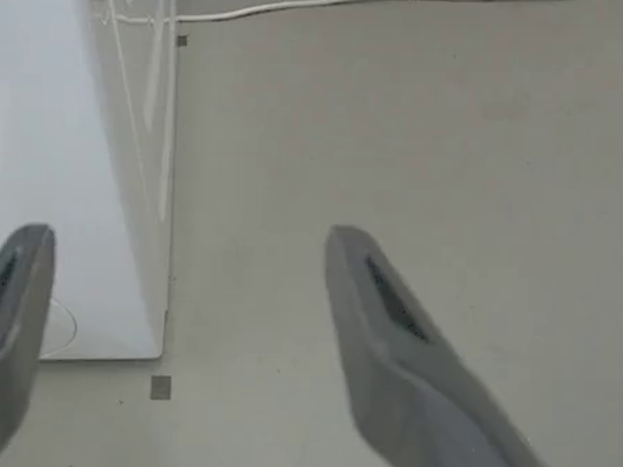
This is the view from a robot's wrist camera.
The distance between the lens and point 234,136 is 27.5 in.
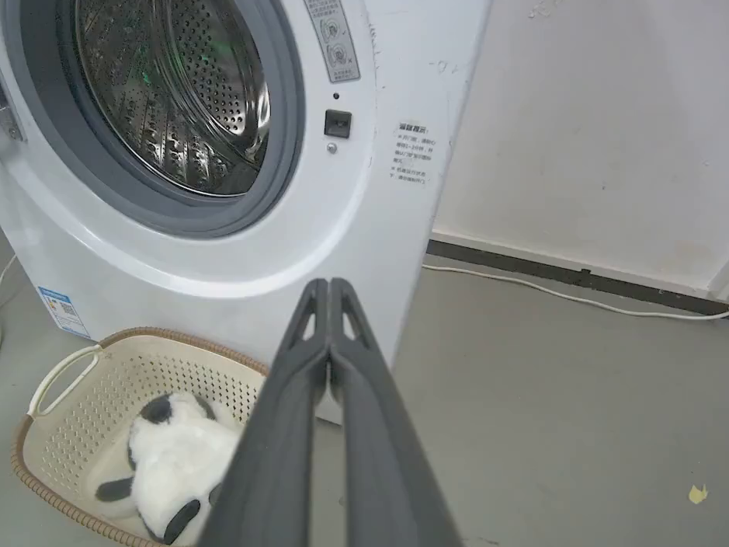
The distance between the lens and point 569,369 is 29.9 in.
